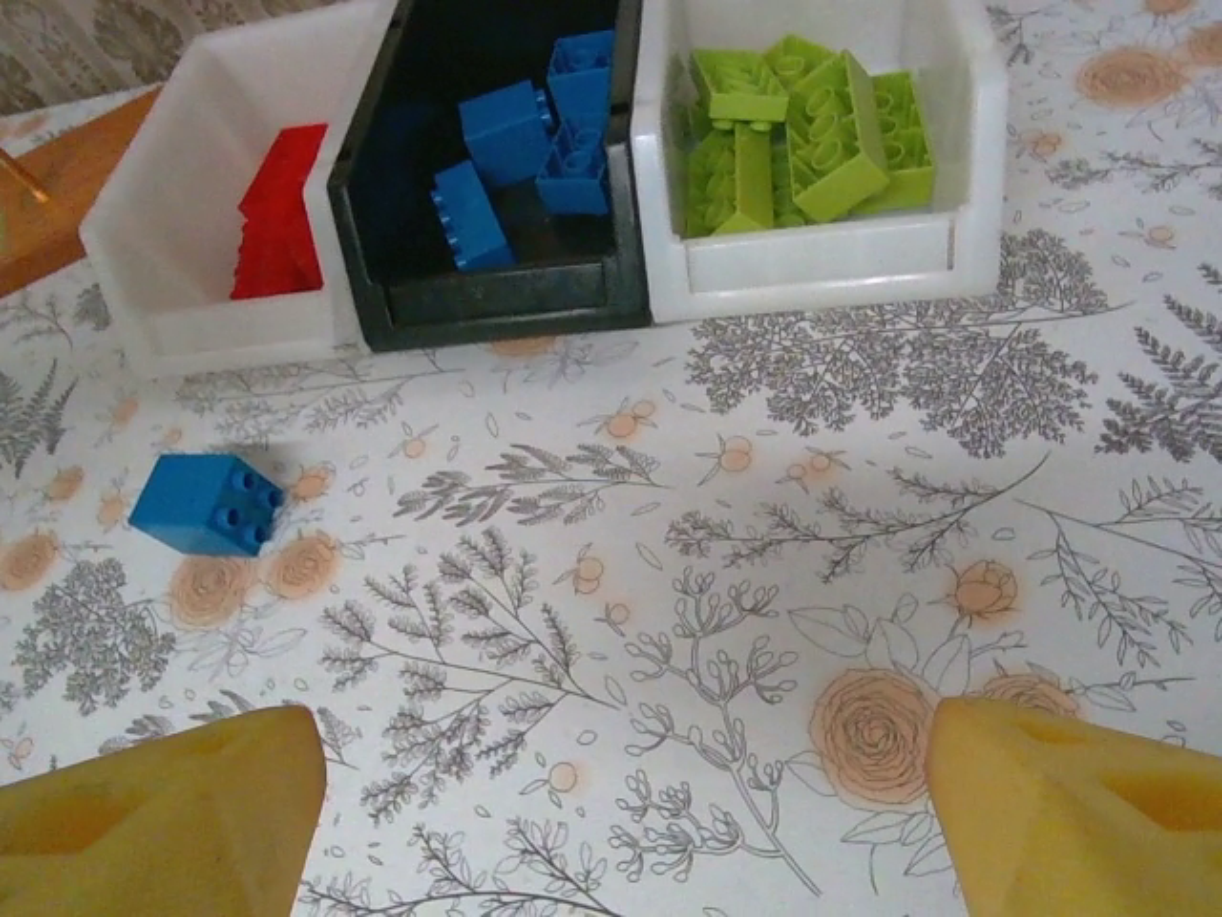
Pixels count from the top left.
In the image, which direction should the blue lego at (205, 505) be nudged to increase its distance from the lime green lego at (739, 86), left or right? Answer in JSON. Answer: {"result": "left"}
In a swap of the lime green lego at (739, 86) and the blue lego at (205, 505), is the blue lego at (205, 505)'s trip across the image toward the right or left? Answer in JSON. Answer: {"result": "right"}
